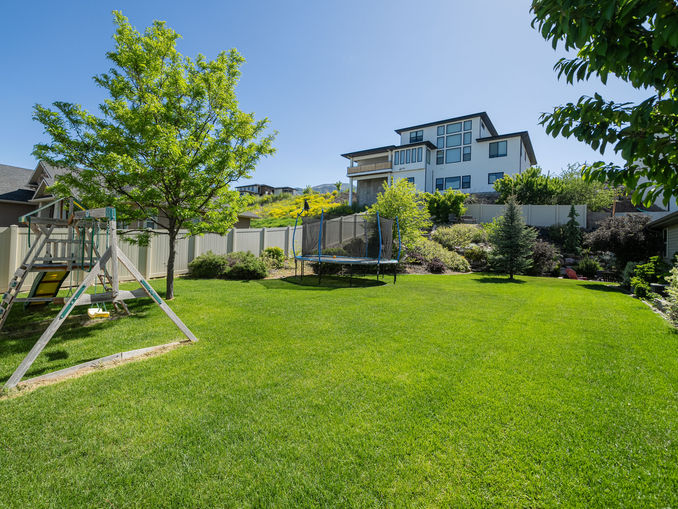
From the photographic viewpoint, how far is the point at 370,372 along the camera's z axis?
168 inches

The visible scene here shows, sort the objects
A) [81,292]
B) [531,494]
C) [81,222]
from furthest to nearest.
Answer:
[81,222], [81,292], [531,494]

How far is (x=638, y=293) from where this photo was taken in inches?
431

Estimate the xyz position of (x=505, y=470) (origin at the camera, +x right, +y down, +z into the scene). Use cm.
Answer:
(113, 148, 256)

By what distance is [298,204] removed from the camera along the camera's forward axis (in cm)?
3461

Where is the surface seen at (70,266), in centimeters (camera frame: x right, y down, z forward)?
(-458, 18, 558)

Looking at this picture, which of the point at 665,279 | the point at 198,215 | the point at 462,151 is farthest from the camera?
the point at 462,151

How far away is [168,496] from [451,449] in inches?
78.9

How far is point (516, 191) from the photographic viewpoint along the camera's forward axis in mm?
27606

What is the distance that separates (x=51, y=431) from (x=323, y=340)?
3.40 metres

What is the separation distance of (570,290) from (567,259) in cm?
862

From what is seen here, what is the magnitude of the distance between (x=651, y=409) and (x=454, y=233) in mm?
17419

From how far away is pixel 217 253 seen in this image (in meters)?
14.2

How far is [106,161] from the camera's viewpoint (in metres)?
6.41

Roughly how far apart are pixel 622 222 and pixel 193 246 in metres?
19.4

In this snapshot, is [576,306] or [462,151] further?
[462,151]

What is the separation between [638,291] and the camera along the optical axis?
11.0 m

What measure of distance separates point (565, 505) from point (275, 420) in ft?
6.85

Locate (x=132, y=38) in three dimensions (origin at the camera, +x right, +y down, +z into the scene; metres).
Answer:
(-4.55, -4.73, 7.00)

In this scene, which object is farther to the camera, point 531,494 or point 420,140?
point 420,140

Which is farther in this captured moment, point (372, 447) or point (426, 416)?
point (426, 416)

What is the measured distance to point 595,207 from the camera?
28.0m

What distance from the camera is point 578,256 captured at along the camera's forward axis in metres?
19.8
